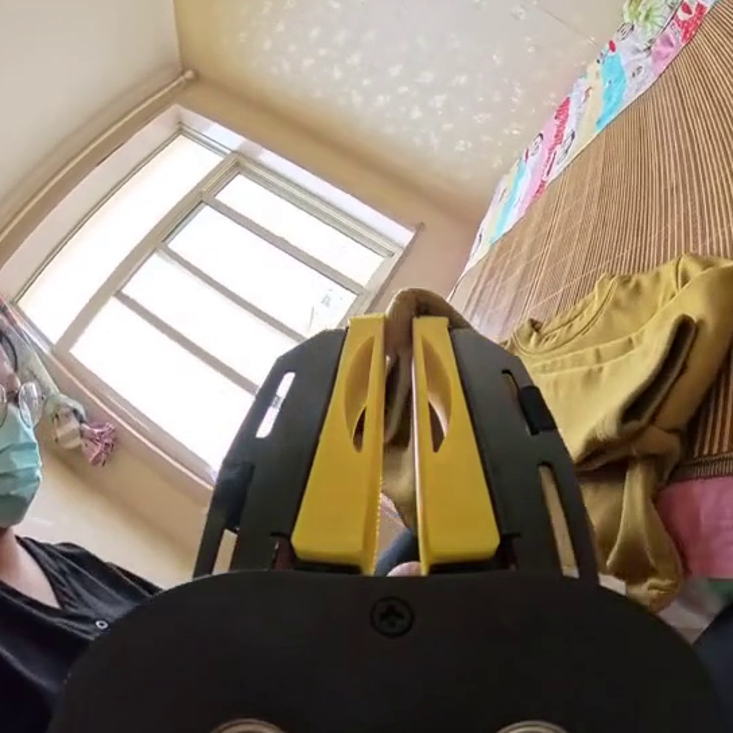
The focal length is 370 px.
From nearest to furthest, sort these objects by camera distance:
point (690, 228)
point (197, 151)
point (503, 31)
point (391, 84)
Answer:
point (690, 228), point (503, 31), point (391, 84), point (197, 151)

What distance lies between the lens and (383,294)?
7.136 feet

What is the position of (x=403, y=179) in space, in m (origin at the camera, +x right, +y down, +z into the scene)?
(0.241, -1.246, 2.298)

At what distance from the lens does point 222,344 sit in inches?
85.49

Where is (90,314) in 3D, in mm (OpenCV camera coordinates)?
(-1820, -292, 2081)

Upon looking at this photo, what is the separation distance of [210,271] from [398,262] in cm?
120.4

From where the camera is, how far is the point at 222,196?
93.50 inches

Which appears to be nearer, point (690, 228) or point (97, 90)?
point (690, 228)

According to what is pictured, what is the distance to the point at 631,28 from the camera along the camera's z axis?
2.506ft

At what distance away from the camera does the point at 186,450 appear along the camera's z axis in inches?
79.48

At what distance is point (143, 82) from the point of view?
1.988m

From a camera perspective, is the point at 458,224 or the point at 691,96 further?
the point at 458,224

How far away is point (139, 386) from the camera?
2.064 metres

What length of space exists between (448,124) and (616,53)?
1.035 m

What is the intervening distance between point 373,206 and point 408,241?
1.064 ft

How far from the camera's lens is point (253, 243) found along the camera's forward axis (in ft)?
7.595

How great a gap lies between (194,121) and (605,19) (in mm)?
2777

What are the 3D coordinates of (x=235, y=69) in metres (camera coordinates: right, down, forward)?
(-0.973, -2.055, 2.033)

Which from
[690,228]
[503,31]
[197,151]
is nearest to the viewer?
[690,228]

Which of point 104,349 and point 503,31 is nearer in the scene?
point 503,31

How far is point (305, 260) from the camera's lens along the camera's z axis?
229.3 cm

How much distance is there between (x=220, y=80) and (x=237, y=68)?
26.1 centimetres

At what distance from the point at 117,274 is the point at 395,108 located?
6.781 ft
